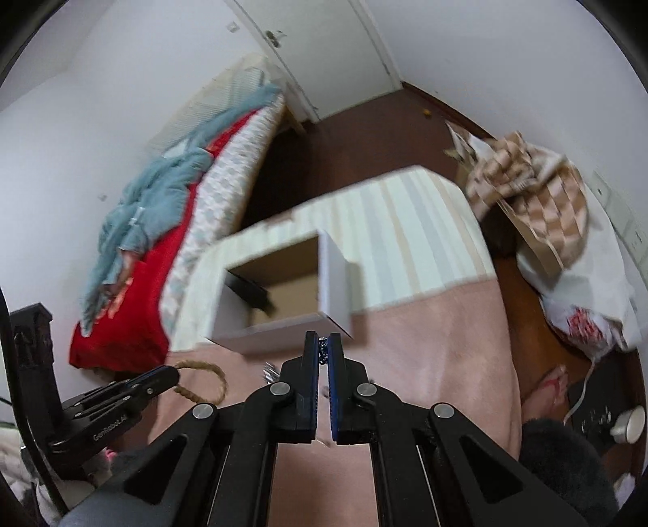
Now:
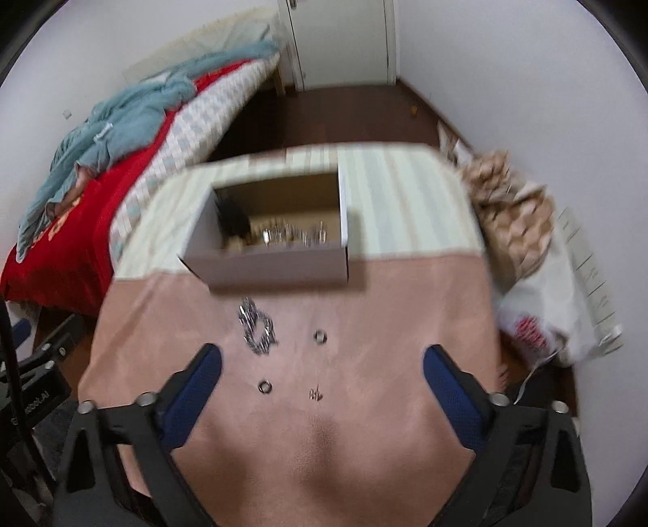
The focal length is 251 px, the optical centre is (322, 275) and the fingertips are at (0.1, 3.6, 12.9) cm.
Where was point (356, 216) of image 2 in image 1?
[357, 266]
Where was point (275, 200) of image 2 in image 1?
[281, 270]
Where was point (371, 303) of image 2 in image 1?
[374, 355]
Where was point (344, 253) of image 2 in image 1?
[330, 321]
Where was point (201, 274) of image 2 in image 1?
[230, 347]
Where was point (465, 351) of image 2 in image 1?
[469, 394]
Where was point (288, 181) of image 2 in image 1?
[284, 252]
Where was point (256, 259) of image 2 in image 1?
[266, 334]
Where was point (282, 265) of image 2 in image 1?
[289, 334]
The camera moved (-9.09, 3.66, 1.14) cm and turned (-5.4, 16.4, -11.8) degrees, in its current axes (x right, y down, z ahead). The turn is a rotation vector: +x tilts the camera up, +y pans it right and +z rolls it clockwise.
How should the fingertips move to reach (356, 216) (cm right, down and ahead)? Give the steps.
In image 1: (357, 266)
Lens distortion: small
Without the rotation = (357, 266) rotated by (5.4, -16.4, 11.8) degrees = (289, 242)
Shift in x = 289 − 356 = -67 px
Pixels from centre = 289 − 322 = -33 px
Depth = (focal length × move right − pixels from centre × move ahead) / shift = (251 × (-9.09) − (-33) × 1.14) / (-67) = (-2281.59 − (-37.62)) / (-67) = -2243.97 / (-67) = 33.5 cm
Right of the camera ≈ 4.6 cm
Down from the camera ≈ -8.0 cm
From the fingertips = (right, down, depth) − fingertips = (4.6, -8.0, 33.5) − (0.1, 3.6, 12.9) = (4.5, -11.6, 20.6) cm
Is that point where the fingertips would close? no
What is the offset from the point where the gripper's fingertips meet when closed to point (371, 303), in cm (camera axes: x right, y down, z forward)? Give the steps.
In image 1: (374, 355)
Lens distortion: small
Without the rotation = (374, 355) rotated by (5.4, -16.4, 11.8) degrees = (287, 330)
Shift in x = 287 − 371 = -84 px
Pixels from centre = 287 − 322 = -35 px
Depth = (focal length × move right − pixels from centre × move ahead) / shift = (251 × (-9.09) − (-35) × 1.14) / (-84) = (-2281.59 − (-39.9)) / (-84) = -2241.69 / (-84) = 26.7 cm
Right of the camera ≈ 5.4 cm
Down from the camera ≈ 3.0 cm
From the fingertips = (right, down, depth) − fingertips = (5.4, 3.0, 26.7) − (0.1, 3.6, 12.9) = (5.3, -0.6, 13.8) cm
Is that point where the fingertips would close? no
